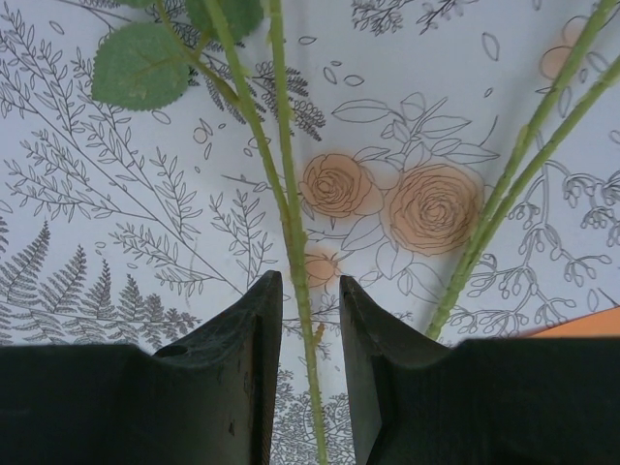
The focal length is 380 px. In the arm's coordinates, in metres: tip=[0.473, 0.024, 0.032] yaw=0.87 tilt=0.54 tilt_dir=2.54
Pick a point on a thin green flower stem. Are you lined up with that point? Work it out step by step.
Thin green flower stem: at (459, 278)
Going straight down, the gripper lands at: (312, 262)
Error right in the image: about 0.063 m
Error up in the image: about -0.005 m
Image right, in the arm's axes = (cos(yaw), sin(yaw)) = (cos(0.87), sin(0.87)) = (0.645, 0.764)
Image up, in the arm's axes = (-sin(yaw), cos(yaw)) = (-0.764, 0.645)
Move = error right * image right + error up * image up = 0.063 * (0.645, 0.764) + (-0.005) * (-0.764, 0.645) = (0.044, 0.045) m
Target = tip + move = (0.473, 0.024) + (0.044, 0.045) = (0.517, 0.069) m
Length of the move = sqrt(0.044^2 + 0.045^2) = 0.063 m
Lined up (within 0.02 m)? 0.063 >= 0.02, so no
